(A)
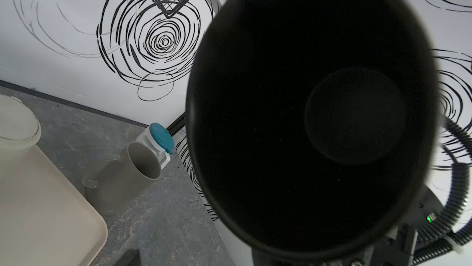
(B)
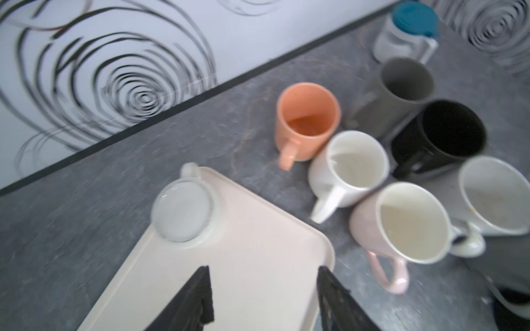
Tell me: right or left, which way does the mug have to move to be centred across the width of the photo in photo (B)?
Left.
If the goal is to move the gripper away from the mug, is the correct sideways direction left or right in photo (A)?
Right.
